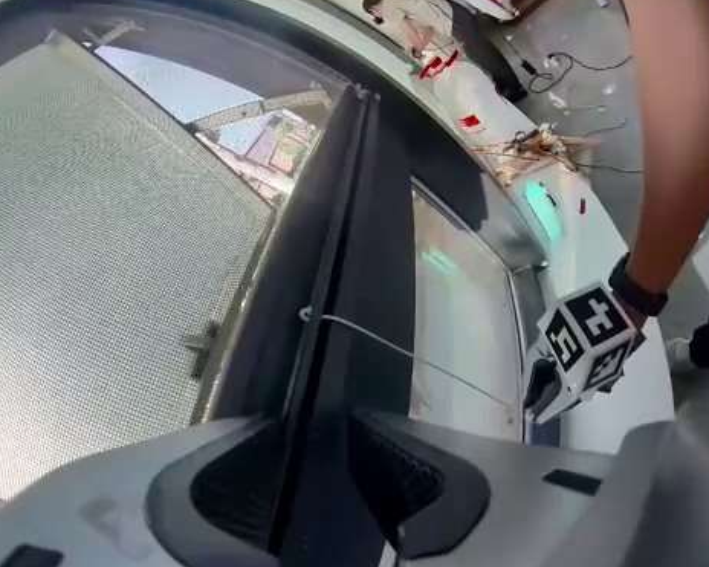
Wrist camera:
### Does the camera see the point at x=165, y=242 at a greater distance than the point at x=145, y=358?
Yes.

### Say how far the point at x=145, y=254 is from the point at x=362, y=93. (in cm) Just the number.
47

### Which of the point at x=139, y=304 and the point at x=234, y=170 is at the front, depth-wise?
point at x=139, y=304

### The point at x=362, y=93 is how far from the camera, in cm? Just the number.
32

### I need to know: is the point at x=145, y=254 over 20 centimeters from the camera?
Yes.

### how far is the point at x=126, y=361 from the point at x=165, y=242 in real life
(in cm) Just the number.
24

### Please estimate how far the point at x=139, y=304 lies from the point at x=234, y=170. (in cm) Just the number.
37

